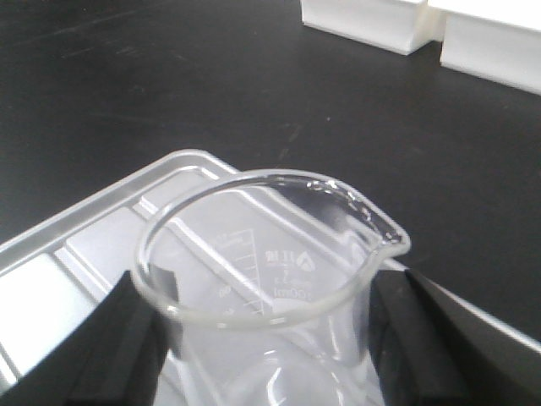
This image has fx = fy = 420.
depth of point (403, 231)
Use inches.

8.8 inches.

depth of point (19, 87)
Use inches.

14.2 inches.

depth of point (303, 233)
Use inches.

8.6 inches.

depth of point (87, 162)
Use inches.

10.9 inches.

depth of the silver tray at (92, 245)
Use inches.

8.3 inches.

depth of point (292, 46)
Use inches.

17.2 inches.

What's the distance to point (380, 41) from the camera position (inches)?

Maybe 15.0 inches.

